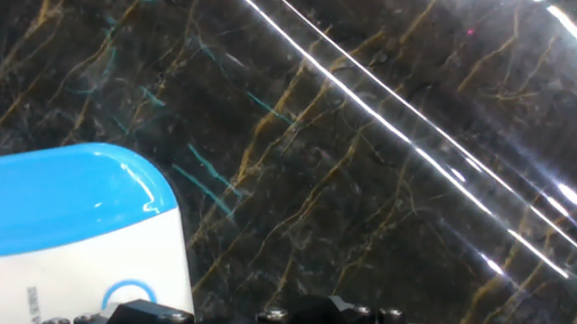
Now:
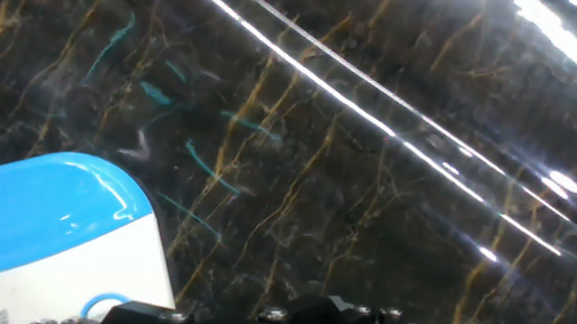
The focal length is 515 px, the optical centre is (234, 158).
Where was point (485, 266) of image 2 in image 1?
[493, 285]
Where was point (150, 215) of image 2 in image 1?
[175, 209]
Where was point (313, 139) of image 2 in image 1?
[336, 149]
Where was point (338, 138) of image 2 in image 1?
[361, 150]
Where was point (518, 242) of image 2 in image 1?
[529, 264]
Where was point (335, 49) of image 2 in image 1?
[364, 63]
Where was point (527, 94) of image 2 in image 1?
[551, 120]
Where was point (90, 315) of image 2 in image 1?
[111, 301]
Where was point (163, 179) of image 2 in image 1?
[189, 175]
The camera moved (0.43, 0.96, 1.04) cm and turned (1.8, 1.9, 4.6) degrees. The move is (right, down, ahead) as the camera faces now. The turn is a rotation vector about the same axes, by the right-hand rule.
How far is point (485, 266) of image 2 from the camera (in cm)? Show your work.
Same point in image 1: (493, 285)
Lens distortion: small
Without the rotation = (493, 285) rotated by (-1.8, -1.9, -4.6) degrees = (484, 280)
Parallax in y = 280 - 266 = 14 px
Pixels from centre = 280 - 158 = 122 px
Depth = (focal length * move down - pixels from centre * move ahead) / parallax = (515 * 0.96 - 122 * 1.04) / 14 = (494.4 - 126.88) / 14 = 367.52 / 14 = 26.3 cm
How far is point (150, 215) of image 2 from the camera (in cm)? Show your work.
Same point in image 1: (175, 209)
Lens distortion: small
Without the rotation = (175, 209) rotated by (-1.8, -1.9, -4.6) degrees = (162, 231)
Parallax in y = 231 - 215 = 16 px
Pixels from centre = 231 - 158 = 73 px
Depth = (focal length * move down - pixels from centre * move ahead) / parallax = (515 * 0.96 - 73 * 1.04) / 16 = (494.4 - 75.92) / 16 = 418.48 / 16 = 26.2 cm
